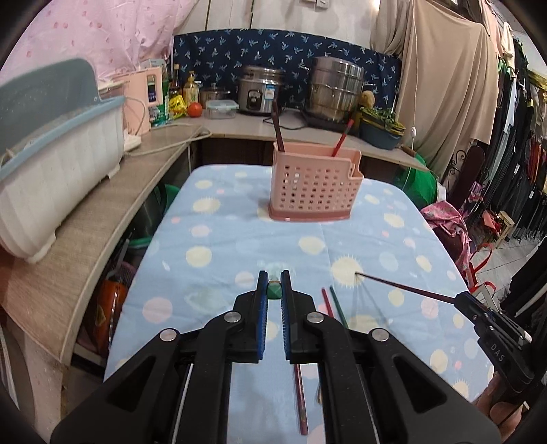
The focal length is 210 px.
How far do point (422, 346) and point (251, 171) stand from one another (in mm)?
580

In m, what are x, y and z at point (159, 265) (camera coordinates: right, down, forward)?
(-0.193, 0.074, 0.313)

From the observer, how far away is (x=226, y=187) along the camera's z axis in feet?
1.675

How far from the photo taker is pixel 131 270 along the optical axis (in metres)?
0.491

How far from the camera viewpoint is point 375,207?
0.514m

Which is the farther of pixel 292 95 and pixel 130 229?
pixel 292 95

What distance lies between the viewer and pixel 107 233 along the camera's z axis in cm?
26.0

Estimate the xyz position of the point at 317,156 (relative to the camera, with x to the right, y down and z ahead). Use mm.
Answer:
(75, -113, 349)

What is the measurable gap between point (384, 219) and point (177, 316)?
0.488 meters

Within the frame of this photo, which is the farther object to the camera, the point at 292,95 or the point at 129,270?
the point at 292,95

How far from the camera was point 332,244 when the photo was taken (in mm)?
395

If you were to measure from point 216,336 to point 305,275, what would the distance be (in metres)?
0.285

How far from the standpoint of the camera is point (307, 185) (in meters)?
0.388

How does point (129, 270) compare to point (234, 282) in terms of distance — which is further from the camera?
point (129, 270)

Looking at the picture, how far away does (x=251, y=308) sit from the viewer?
85 mm

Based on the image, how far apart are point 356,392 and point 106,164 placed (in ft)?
1.683

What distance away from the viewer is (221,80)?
3.538 feet

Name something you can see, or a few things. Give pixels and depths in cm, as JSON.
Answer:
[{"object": "pink perforated utensil basket", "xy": [312, 183], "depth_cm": 38.5}, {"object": "green chopstick", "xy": [274, 291], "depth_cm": 12.1}, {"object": "rice cooker", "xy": [259, 94], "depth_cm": 87.9}, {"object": "wooden counter", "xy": [102, 212], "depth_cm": 29.4}]
